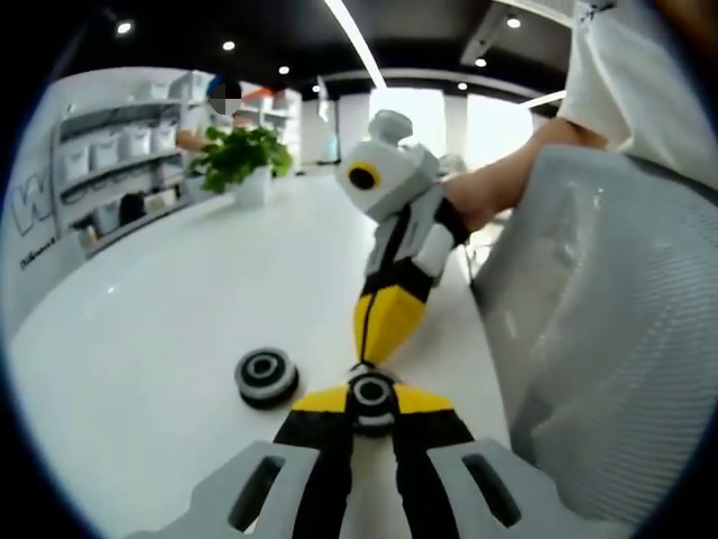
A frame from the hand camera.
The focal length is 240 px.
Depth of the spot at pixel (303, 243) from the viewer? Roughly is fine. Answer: Depth: 38 centimeters.
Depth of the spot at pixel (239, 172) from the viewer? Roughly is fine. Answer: Depth: 61 centimeters.
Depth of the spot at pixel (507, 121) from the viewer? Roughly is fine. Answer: Depth: 367 centimeters.
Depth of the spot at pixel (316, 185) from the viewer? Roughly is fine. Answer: Depth: 104 centimeters.
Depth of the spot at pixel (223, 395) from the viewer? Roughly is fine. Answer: Depth: 13 centimeters.
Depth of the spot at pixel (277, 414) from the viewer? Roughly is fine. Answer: Depth: 12 centimeters.
